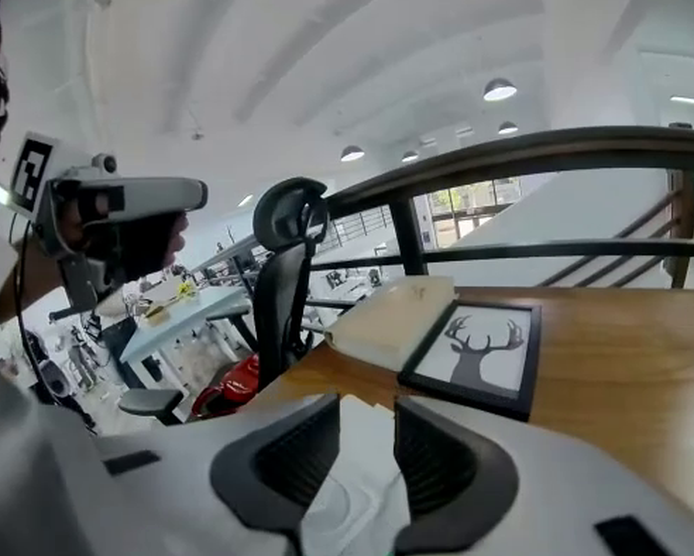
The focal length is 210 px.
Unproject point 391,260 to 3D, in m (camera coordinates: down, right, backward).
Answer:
(-0.052, 0.130, -0.615)

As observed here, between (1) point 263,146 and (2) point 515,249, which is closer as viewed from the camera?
(2) point 515,249

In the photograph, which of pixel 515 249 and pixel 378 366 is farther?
pixel 515 249

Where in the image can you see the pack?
(343, 512)

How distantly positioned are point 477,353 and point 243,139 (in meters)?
5.539

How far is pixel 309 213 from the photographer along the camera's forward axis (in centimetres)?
52.1

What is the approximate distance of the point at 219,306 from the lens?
114.2 centimetres

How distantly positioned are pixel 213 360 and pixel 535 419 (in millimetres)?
2817

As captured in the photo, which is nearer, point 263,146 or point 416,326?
point 416,326

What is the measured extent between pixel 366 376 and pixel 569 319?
307 mm

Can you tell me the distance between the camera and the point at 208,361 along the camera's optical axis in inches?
86.83

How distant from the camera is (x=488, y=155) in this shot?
33.3 cm

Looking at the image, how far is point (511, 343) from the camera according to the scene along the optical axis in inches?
8.53

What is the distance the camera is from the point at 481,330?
0.260 metres

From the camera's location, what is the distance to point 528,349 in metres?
0.194

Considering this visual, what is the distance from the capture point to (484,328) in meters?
0.263

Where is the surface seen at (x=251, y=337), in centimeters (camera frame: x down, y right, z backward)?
(27.7, -45.2, -95.4)

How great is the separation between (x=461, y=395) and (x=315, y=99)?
16.520 ft
